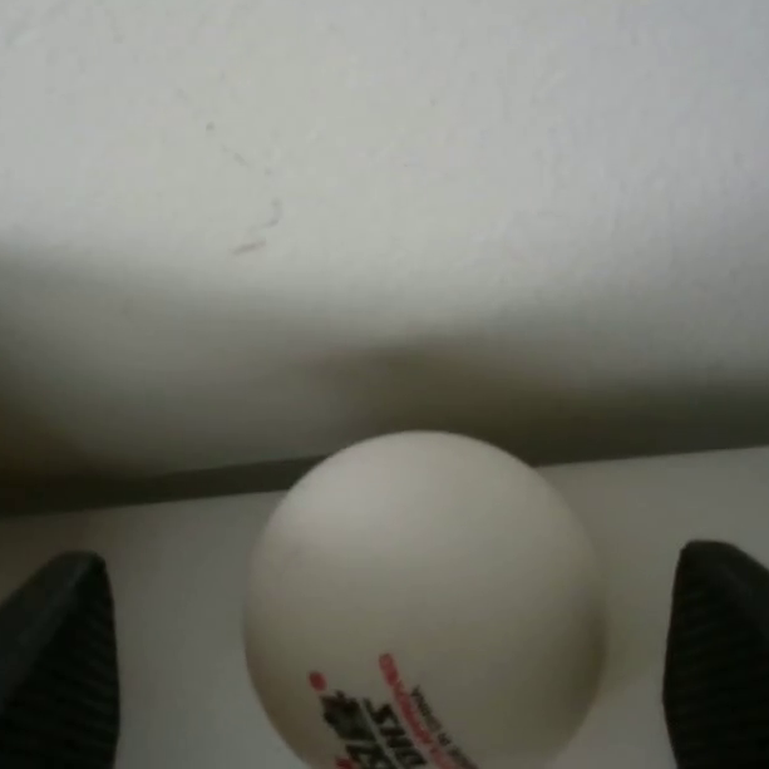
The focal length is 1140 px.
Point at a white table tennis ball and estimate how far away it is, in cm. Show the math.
Location: (423, 616)
Opposite edges: (246, 600), (601, 600)
Size in the image = 601 - 246 = 355 px
True size ~ 3.7 cm
Depth = focal length * true size / size in the image = 1140 * 3.7 / 355 = 11.9 cm
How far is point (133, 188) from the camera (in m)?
0.11
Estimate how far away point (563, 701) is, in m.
0.11
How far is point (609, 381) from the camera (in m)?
0.14
